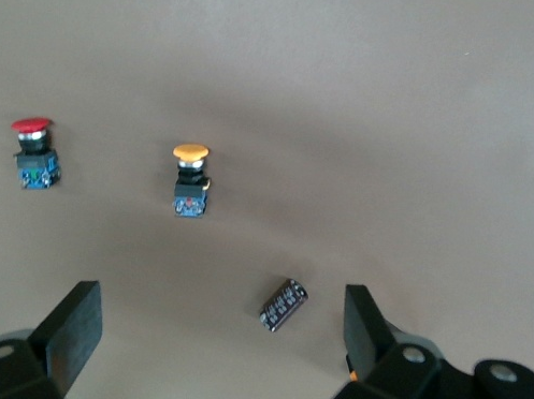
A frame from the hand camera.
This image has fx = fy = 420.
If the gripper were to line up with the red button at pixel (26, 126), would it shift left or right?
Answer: Left
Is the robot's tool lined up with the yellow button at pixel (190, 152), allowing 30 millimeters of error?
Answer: No
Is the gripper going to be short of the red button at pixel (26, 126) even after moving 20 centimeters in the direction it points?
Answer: Yes
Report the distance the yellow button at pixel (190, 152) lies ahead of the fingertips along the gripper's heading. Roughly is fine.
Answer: 30 centimeters
